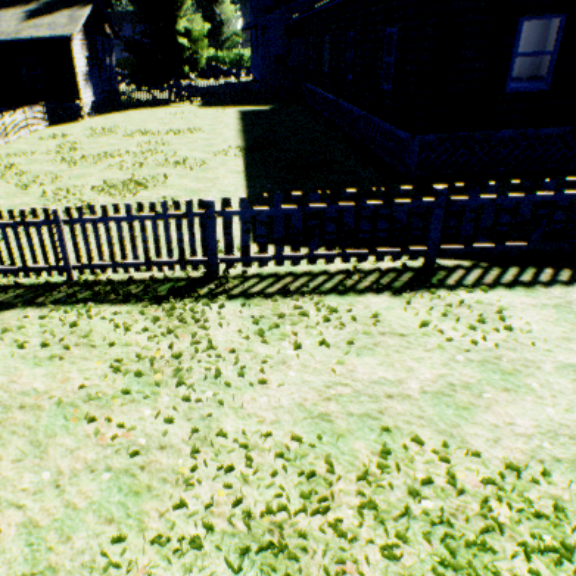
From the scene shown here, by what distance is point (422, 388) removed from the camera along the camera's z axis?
5.38 meters

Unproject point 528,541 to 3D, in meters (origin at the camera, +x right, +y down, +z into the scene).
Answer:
(1.75, 1.89, 3.82)

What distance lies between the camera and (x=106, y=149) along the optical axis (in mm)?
18282

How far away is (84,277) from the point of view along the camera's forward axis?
7.74 meters

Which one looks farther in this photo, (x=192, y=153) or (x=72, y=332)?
(x=192, y=153)

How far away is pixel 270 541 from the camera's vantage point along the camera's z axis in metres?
3.58

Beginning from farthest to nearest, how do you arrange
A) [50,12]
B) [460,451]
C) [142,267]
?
[50,12] → [142,267] → [460,451]

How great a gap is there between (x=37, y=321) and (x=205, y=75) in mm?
51927

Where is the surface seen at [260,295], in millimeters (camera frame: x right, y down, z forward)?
(-461, 117, 7232)

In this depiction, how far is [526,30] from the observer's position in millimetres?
25544

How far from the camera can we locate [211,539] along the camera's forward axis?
3.62 meters

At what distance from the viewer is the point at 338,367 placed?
5662mm

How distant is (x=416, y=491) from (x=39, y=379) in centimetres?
422

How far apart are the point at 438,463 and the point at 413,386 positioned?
107 cm

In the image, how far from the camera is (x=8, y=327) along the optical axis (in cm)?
626

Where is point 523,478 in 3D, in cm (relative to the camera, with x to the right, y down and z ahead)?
(196, 162, 435)

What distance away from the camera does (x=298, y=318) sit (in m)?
6.63

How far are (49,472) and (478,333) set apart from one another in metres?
5.22

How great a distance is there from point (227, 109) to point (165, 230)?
23203mm

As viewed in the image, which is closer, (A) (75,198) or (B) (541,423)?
(B) (541,423)

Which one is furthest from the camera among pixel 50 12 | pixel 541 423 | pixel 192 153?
pixel 50 12

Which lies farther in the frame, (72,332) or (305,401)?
(72,332)

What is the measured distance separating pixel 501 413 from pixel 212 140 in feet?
55.0
